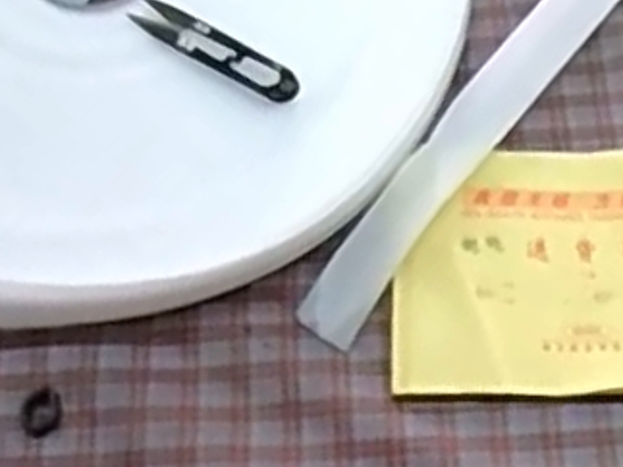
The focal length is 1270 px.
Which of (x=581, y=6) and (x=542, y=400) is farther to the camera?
(x=581, y=6)

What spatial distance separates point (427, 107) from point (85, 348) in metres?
0.204

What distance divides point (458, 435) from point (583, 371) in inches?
2.58

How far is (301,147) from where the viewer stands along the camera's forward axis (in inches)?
24.48

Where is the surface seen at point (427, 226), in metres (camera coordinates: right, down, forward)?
(0.057, -0.003, 0.619)

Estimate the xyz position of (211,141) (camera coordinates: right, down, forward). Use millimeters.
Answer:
(-49, -45, 618)

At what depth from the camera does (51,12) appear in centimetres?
68.3

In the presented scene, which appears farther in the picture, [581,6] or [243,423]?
[581,6]

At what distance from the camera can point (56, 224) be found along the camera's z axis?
1.987ft

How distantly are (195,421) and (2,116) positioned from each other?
18.4cm

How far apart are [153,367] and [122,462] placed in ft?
0.151

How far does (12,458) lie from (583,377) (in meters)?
0.265

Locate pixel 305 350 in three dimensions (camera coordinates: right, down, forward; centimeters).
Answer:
(-0.2, 5.6, 61.2)

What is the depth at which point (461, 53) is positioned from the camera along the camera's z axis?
665 millimetres

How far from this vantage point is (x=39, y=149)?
0.629 meters

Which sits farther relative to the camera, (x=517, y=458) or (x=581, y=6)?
(x=581, y=6)

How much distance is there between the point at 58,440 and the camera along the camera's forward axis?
1.964 feet

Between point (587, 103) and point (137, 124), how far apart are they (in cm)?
23.5

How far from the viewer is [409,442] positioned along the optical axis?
1.913 ft

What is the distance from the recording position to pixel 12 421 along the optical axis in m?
0.605

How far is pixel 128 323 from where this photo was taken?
0.615m
